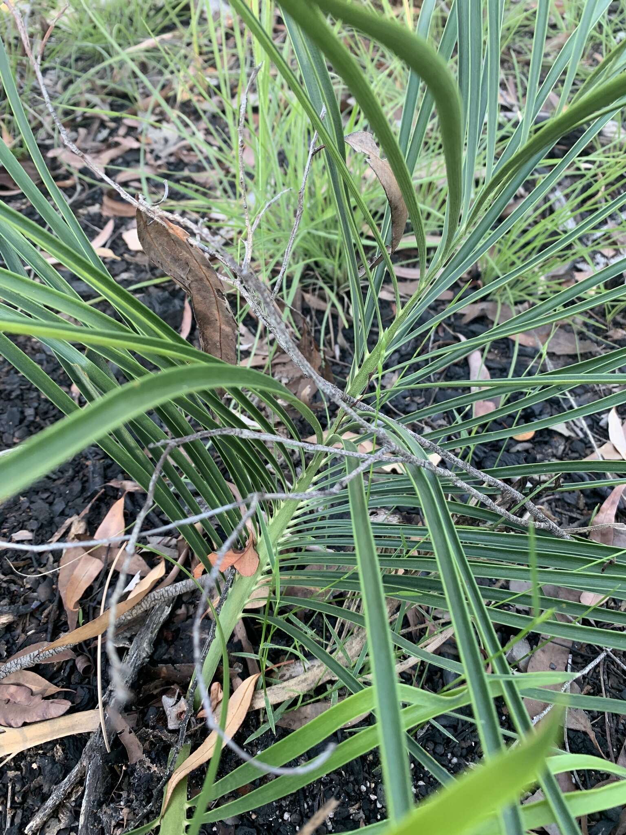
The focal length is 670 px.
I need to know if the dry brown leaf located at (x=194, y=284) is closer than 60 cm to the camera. yes
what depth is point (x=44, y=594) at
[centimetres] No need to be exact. That's 55 cm.
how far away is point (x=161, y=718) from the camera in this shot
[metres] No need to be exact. Approximately 0.48 m.
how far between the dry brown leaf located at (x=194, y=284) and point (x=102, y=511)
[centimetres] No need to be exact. It comes to 27 cm.
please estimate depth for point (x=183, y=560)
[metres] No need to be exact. The depth is 0.58 m.
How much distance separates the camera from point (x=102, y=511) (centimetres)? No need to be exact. Looks like 61 cm.
